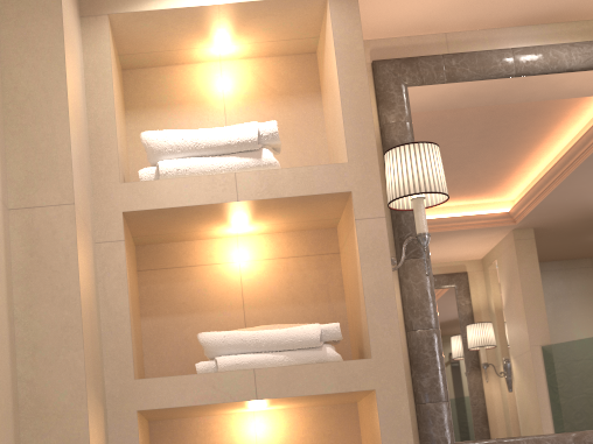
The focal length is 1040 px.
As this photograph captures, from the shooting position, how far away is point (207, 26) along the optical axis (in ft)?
9.80

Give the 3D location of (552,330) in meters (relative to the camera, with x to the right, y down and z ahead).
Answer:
(0.77, 0.33, 3.18)

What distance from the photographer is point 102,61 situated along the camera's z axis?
2.80m

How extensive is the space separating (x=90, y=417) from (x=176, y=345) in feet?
2.53

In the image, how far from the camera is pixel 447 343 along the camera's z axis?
315 cm

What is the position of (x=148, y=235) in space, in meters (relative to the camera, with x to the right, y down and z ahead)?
(-0.43, 0.04, 2.96)

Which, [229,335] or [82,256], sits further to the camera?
[229,335]

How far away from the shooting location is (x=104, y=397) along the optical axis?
254 cm

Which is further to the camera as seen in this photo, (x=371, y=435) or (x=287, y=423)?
(x=287, y=423)

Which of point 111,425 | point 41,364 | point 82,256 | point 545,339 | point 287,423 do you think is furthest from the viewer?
point 545,339

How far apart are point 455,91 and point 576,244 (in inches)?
23.8

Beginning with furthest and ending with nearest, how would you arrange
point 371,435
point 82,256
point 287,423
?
point 287,423
point 371,435
point 82,256

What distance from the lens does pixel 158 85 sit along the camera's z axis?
319cm

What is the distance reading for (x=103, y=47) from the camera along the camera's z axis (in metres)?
2.81

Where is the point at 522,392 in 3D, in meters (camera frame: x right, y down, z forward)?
(0.67, 0.51, 3.12)

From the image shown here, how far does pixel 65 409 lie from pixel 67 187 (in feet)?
1.65

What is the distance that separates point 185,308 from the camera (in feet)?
9.90

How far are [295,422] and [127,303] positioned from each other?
650 millimetres

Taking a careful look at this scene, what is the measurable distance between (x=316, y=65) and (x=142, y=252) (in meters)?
0.79

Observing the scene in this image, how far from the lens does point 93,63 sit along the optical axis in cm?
280

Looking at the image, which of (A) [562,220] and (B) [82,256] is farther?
(A) [562,220]

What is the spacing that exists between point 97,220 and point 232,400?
1.93ft

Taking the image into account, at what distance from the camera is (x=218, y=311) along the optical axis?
302 cm
